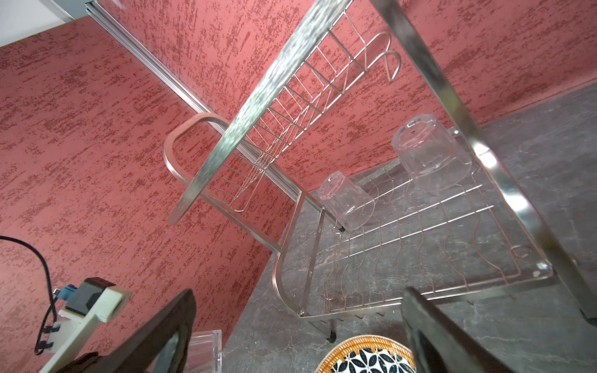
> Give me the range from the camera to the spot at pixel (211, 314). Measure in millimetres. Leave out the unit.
677
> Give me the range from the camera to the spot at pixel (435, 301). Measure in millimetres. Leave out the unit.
282
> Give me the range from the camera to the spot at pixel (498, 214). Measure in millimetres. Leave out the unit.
295
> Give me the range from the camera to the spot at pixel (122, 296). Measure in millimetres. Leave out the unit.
250
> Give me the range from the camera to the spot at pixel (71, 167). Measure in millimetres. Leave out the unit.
578
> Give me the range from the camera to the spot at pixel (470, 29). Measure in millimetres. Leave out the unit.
344
